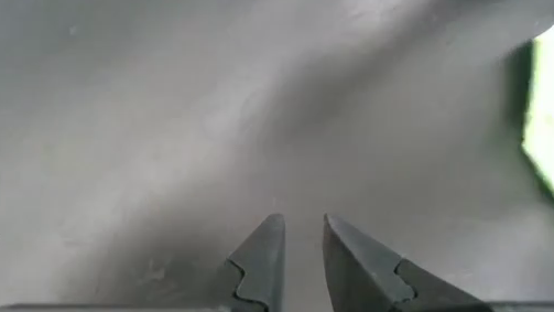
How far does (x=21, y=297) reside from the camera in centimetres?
15.7

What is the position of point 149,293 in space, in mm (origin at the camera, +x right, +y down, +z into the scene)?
(-64, 69, 176)

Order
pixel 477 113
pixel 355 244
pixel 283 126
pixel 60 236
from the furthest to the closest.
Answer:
pixel 477 113 → pixel 283 126 → pixel 60 236 → pixel 355 244

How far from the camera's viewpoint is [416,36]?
274 millimetres

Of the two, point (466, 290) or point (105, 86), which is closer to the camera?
point (105, 86)

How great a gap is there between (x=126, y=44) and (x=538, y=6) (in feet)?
1.175

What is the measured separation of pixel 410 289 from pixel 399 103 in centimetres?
21.3

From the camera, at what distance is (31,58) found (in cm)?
18.1

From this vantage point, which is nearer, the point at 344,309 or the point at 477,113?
the point at 344,309

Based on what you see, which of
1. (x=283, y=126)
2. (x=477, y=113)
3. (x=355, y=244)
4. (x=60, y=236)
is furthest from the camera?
(x=477, y=113)

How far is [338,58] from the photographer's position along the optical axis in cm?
24.6

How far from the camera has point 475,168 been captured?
0.267 metres

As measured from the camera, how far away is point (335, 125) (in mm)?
234

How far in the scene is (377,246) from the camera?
8.1cm

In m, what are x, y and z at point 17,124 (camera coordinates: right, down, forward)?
(-0.128, -0.016, 0.173)

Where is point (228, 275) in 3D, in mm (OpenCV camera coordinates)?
(-9, 22, 66)

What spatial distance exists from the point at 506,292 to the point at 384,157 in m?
0.133

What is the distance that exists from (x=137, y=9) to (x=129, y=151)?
8.4cm

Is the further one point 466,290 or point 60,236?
point 466,290

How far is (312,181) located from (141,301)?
116 mm

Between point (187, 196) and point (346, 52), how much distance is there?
0.478ft

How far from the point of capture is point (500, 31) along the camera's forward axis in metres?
0.308

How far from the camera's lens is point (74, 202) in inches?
6.83
